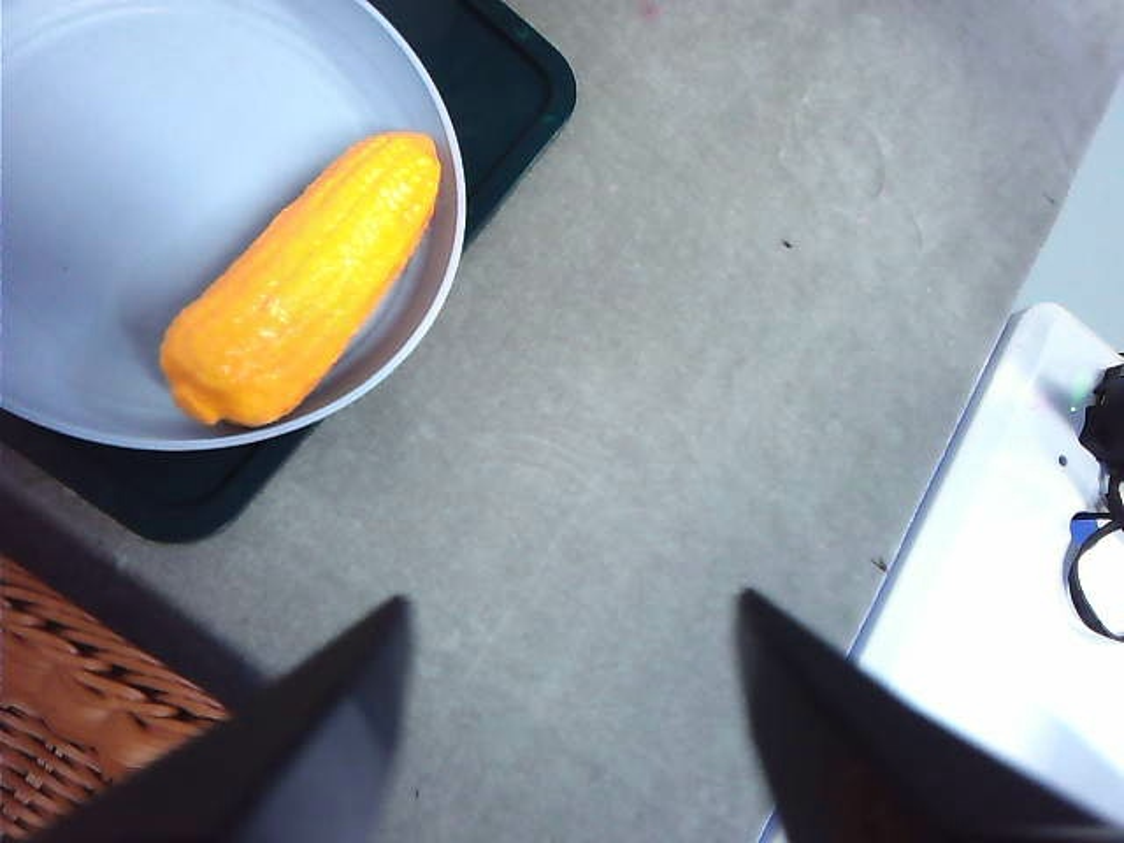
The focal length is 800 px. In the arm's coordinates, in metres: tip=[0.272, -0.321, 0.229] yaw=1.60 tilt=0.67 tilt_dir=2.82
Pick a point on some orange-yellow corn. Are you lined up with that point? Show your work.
Orange-yellow corn: pixel (301, 280)
Where the gripper would land if lowered straight down: (442, 632)
Gap right in the picture ≈ -0.059 m
Gap up in the picture ≈ 0.115 m
Picture right, in the arm's axes = (cos(yaw), sin(yaw)) = (cos(1.60), sin(1.60)) = (-0.029, 1.000)
Picture up, in the arm's axes = (-sin(yaw), cos(yaw)) = (-1.000, -0.029)
Move = gap right * picture right + gap up * picture up = -0.059 * (-0.029, 1.000) + 0.115 * (-1.000, -0.029) = (-0.113, -0.062) m
Target = tip + move = (0.272, -0.321) + (-0.113, -0.062) = (0.159, -0.383) m
Length of the move = sqrt((-0.113)^2 + (-0.062)^2) = 0.129 m
Lined up (within 0.02 m)? 0.129 >= 0.02, so no
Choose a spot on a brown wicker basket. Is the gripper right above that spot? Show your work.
Brown wicker basket: pixel (78, 701)
Where the gripper would land if lowered straight down: (442, 632)
Gap right in the picture ≈ -0.109 m
Gap up in the picture ≈ -0.019 m
Picture right, in the arm's axes = (cos(yaw), sin(yaw)) = (cos(1.60), sin(1.60)) = (-0.029, 1.000)
Picture up, in the arm's axes = (-sin(yaw), cos(yaw)) = (-1.000, -0.029)
Move = gap right * picture right + gap up * picture up = -0.109 * (-0.029, 1.000) + (-0.019) * (-1.000, -0.029) = (0.022, -0.108) m
Target = tip + move = (0.272, -0.321) + (0.022, -0.108) = (0.294, -0.429) m
Length of the move = sqrt(0.022^2 + (-0.108)^2) = 0.110 m
Lined up (within 0.02 m)? 0.110 >= 0.02, so no
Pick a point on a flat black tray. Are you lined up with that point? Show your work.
Flat black tray: pixel (510, 71)
Where the gripper would land if lowered straight down: (442, 632)
Gap right in the picture ≈ 0.019 m
Gap up in the picture ≈ 0.249 m
Picture right, in the arm's axes = (cos(yaw), sin(yaw)) = (cos(1.60), sin(1.60)) = (-0.029, 1.000)
Picture up, in the arm's axes = (-sin(yaw), cos(yaw)) = (-1.000, -0.029)
Move = gap right * picture right + gap up * picture up = 0.019 * (-0.029, 1.000) + 0.249 * (-1.000, -0.029) = (-0.250, 0.012) m
Target = tip + move = (0.272, -0.321) + (-0.250, 0.012) = (0.022, -0.309) m
Length of the move = sqrt((-0.250)^2 + 0.012^2) = 0.250 m
Lined up (within 0.02 m)? 0.250 >= 0.02, so no
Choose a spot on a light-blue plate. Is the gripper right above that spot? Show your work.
Light-blue plate: pixel (141, 141)
Where the gripper would land if lowered straight down: (442, 632)
Gap right in the picture ≈ -0.125 m
Gap up in the picture ≈ 0.185 m
Picture right, in the arm's axes = (cos(yaw), sin(yaw)) = (cos(1.60), sin(1.60)) = (-0.029, 1.000)
Picture up, in the arm's axes = (-sin(yaw), cos(yaw)) = (-1.000, -0.029)
Move = gap right * picture right + gap up * picture up = -0.125 * (-0.029, 1.000) + 0.185 * (-1.000, -0.029) = (-0.181, -0.130) m
Target = tip + move = (0.272, -0.321) + (-0.181, -0.130) = (0.091, -0.451) m
Length of the move = sqrt((-0.181)^2 + (-0.130)^2) = 0.223 m
Lined up (within 0.02 m)? 0.223 >= 0.02, so no
